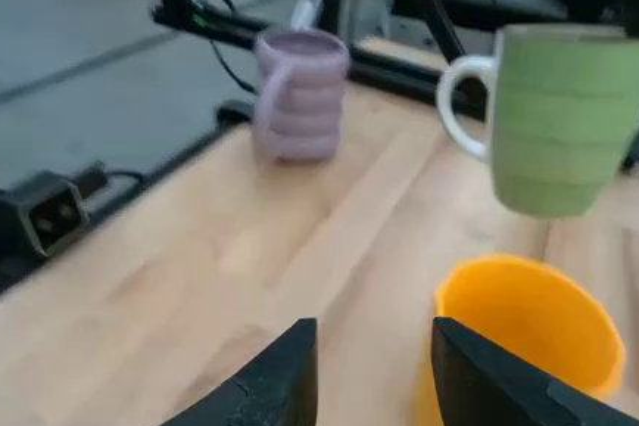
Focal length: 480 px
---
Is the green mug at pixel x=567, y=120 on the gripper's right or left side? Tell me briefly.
I'd say right.
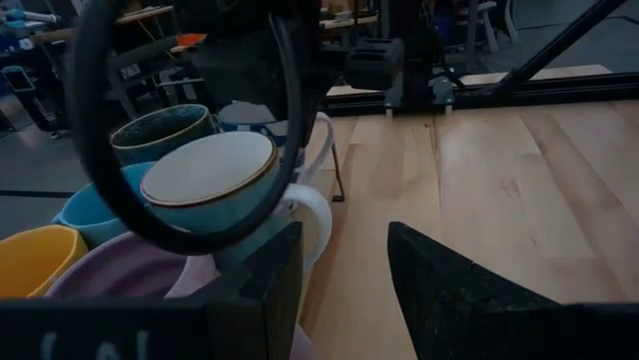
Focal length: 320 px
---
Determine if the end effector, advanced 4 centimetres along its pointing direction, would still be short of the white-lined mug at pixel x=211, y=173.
yes
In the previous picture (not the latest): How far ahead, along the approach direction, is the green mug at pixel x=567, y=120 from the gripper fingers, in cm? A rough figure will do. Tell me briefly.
Around 18 centimetres to go.
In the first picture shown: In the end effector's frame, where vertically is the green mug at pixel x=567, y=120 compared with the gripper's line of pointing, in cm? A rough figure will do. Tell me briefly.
About 3 centimetres up.
